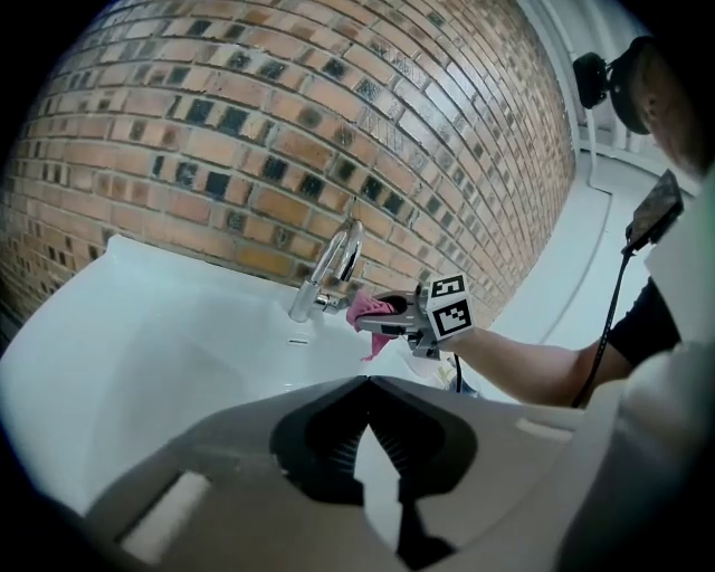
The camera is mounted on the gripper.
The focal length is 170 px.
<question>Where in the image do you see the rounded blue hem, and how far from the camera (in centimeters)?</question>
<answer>not in view</answer>
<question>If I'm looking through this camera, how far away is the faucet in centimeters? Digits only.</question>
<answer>36</answer>
